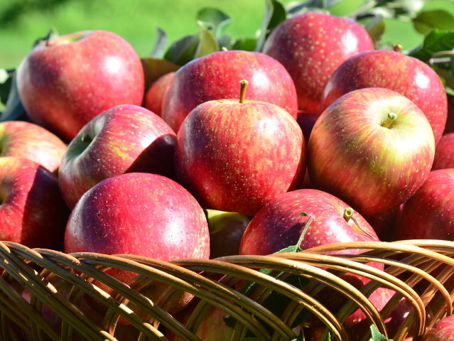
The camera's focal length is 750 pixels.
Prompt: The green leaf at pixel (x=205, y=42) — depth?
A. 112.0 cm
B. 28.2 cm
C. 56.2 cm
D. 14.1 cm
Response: C

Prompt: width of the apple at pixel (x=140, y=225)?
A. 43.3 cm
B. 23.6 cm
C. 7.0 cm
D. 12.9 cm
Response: C

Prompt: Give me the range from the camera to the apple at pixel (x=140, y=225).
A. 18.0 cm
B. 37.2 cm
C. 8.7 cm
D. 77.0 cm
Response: B

